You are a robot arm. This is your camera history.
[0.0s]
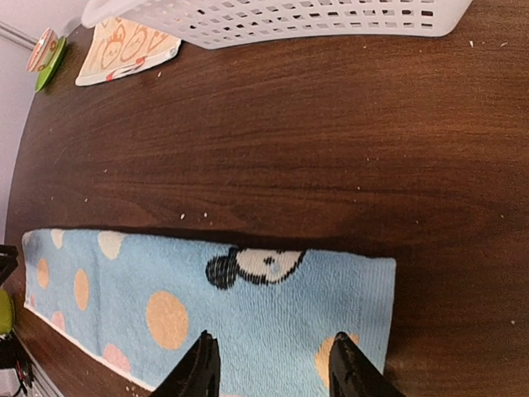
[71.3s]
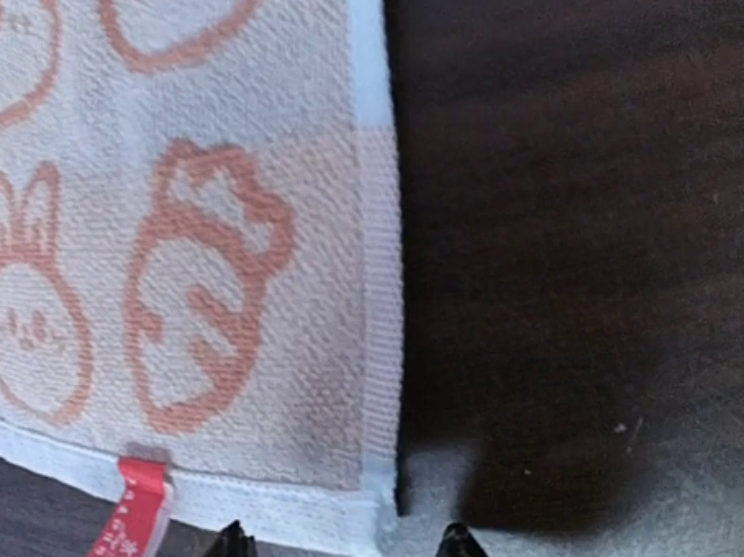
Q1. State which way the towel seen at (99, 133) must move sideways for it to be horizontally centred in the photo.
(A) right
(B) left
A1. (A)

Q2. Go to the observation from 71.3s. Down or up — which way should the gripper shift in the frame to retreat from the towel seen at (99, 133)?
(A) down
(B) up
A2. (A)

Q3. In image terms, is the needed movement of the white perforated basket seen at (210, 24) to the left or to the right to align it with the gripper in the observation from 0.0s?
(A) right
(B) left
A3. (A)

